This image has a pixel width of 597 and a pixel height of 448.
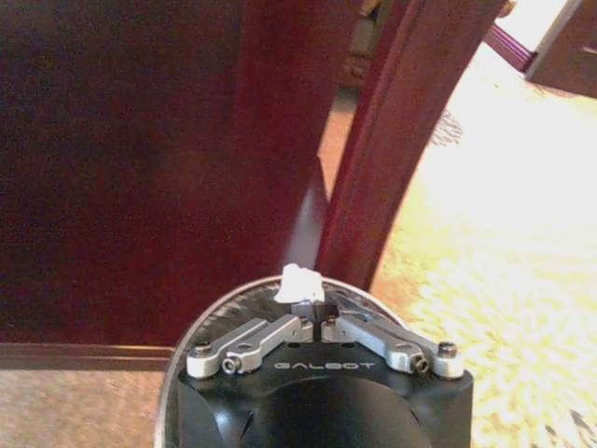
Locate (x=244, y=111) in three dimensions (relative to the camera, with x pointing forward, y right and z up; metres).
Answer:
(0.670, -0.090, 0.211)

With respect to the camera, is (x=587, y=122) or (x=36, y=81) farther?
(x=587, y=122)

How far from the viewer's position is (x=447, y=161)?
1033mm

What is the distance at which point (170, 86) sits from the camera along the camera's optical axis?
24.48 inches

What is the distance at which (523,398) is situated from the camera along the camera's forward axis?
58.7cm

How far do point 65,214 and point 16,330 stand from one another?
19.4 centimetres

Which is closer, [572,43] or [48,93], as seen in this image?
[48,93]

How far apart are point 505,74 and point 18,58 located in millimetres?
1801

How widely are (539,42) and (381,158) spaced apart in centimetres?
174.1

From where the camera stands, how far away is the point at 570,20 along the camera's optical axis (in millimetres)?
1457

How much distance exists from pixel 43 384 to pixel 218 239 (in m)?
0.303

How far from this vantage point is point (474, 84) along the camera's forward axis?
1463mm

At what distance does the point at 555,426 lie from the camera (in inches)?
22.29

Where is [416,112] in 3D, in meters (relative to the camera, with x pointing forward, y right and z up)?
(0.305, 0.103, 0.096)

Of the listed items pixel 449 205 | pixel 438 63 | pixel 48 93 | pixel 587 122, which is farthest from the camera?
pixel 587 122

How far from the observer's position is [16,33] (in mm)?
539

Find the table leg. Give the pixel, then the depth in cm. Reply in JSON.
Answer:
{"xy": [391, 149], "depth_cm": 32.9}

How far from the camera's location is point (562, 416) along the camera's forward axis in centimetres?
57.9

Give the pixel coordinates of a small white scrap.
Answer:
(300,282)
